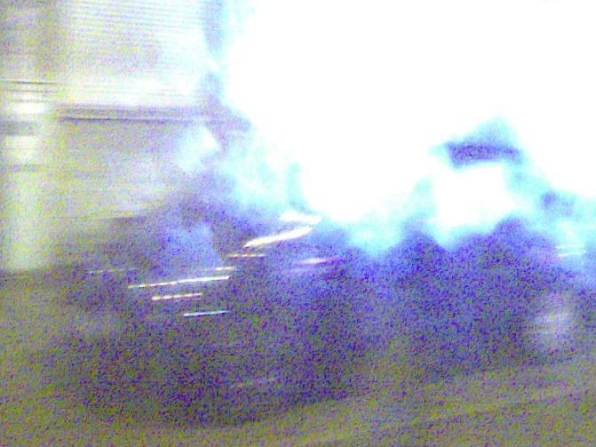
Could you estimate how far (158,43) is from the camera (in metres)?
9.24

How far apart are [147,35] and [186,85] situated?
68 centimetres

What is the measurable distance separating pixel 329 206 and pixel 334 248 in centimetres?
25

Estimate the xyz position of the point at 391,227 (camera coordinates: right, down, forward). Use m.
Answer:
(0.54, 0.01, 5.15)

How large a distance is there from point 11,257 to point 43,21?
2.21m

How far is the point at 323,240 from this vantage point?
5.03 m

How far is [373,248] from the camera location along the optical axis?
16.4 ft

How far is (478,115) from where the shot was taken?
40.8 ft

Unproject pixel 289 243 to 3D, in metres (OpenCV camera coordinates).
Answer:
(-0.06, 0.10, 4.85)

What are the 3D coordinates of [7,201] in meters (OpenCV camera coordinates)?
(-2.59, -0.20, 7.76)

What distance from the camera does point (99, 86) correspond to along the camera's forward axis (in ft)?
29.3

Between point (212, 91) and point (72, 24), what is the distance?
5.39 feet

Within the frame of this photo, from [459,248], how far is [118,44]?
4.98m

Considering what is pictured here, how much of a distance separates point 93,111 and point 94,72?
485 mm

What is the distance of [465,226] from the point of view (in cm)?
556

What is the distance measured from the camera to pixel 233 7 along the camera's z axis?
9.36m

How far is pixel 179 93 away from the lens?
30.9 feet

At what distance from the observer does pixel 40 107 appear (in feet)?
25.6
